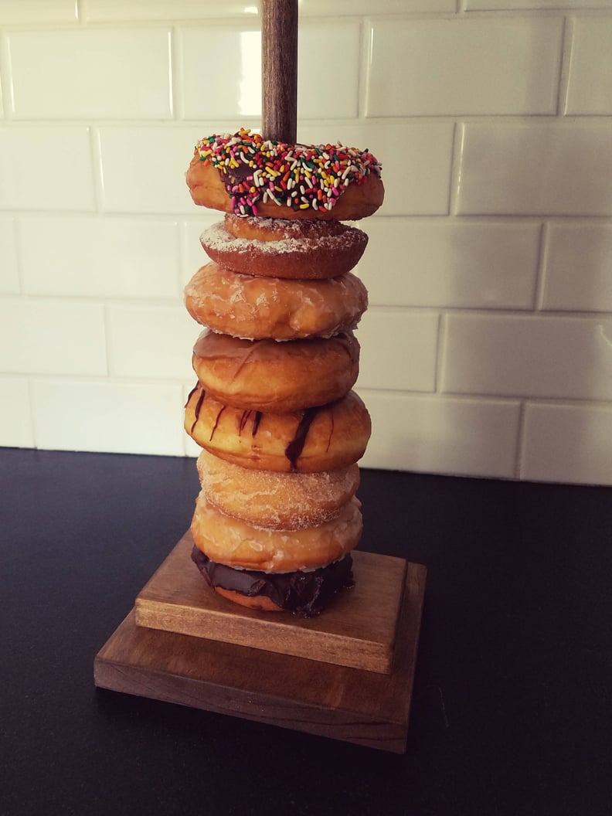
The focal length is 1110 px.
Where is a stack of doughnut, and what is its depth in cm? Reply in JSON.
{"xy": [280, 367], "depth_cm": 58.5}
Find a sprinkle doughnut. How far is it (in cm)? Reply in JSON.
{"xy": [283, 178], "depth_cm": 55.4}
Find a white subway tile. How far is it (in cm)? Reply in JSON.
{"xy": [464, 66], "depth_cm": 77.8}
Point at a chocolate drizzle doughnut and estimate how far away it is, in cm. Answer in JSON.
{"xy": [280, 434], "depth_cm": 60.1}
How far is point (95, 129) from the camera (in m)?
0.831
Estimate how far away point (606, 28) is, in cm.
75.9
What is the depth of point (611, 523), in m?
0.814
